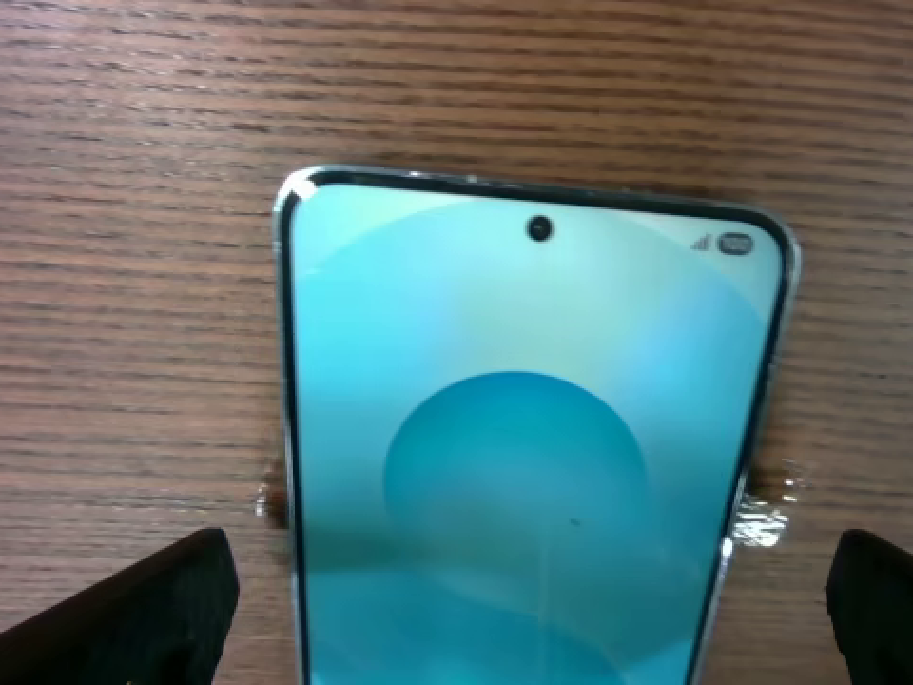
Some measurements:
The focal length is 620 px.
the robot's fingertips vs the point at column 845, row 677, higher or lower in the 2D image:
higher
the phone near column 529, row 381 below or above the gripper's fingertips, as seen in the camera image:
above
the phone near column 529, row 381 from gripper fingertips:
29 mm
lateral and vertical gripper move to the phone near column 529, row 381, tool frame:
1 mm to the left; 28 mm up
